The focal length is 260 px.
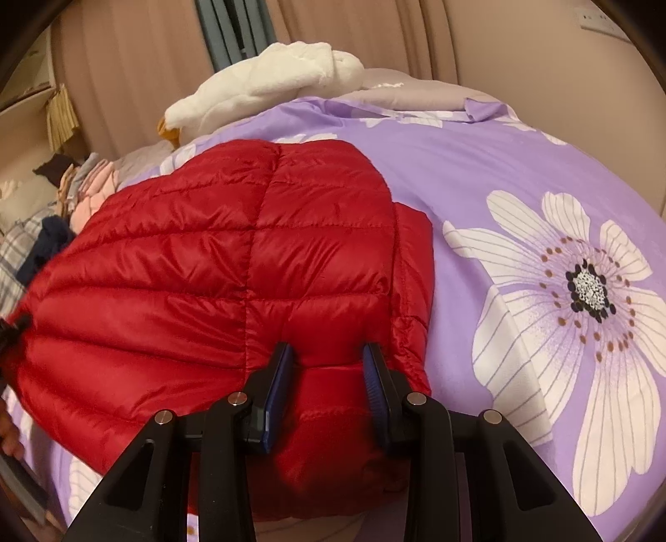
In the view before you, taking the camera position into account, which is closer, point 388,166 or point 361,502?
point 361,502

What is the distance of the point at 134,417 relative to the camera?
0.282ft

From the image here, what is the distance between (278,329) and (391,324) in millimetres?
50

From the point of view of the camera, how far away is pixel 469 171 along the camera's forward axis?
0.690 feet

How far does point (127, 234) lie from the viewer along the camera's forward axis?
0.125m

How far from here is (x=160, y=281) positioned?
115mm

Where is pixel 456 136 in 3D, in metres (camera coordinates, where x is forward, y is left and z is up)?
(0.280, -0.171, 0.205)

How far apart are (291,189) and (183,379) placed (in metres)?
0.112

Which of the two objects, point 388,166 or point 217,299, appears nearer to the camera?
point 217,299

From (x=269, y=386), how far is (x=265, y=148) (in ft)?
0.527

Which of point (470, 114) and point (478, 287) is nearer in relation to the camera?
point (478, 287)

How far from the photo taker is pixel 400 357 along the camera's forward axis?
0.342 ft

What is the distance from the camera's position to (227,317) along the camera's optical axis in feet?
0.368

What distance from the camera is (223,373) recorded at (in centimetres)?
10.7

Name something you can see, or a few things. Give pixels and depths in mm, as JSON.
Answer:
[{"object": "white plush goose", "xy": [271, 79], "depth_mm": 412}, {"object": "red quilted puffer jacket", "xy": [208, 271], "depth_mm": 113}, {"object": "purple flowered bedcover", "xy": [500, 159], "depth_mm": 221}]

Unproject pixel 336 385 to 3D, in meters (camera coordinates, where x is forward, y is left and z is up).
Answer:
(0.099, -0.003, -0.039)

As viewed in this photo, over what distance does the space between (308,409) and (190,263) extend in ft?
0.281

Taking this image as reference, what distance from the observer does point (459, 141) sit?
26.7 centimetres
